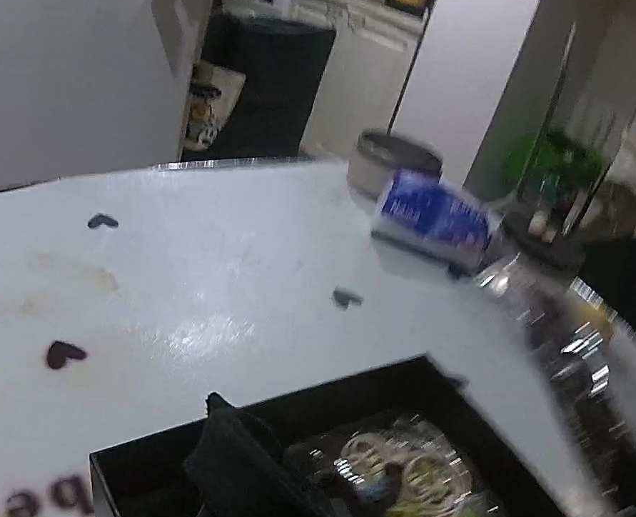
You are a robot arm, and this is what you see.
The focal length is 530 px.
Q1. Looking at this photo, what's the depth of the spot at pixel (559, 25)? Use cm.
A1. 162.3

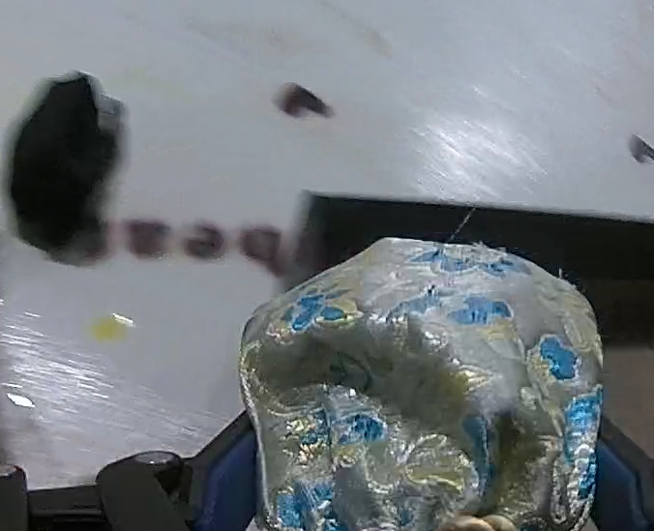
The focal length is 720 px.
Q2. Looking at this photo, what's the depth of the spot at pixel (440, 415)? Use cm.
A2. 12.3

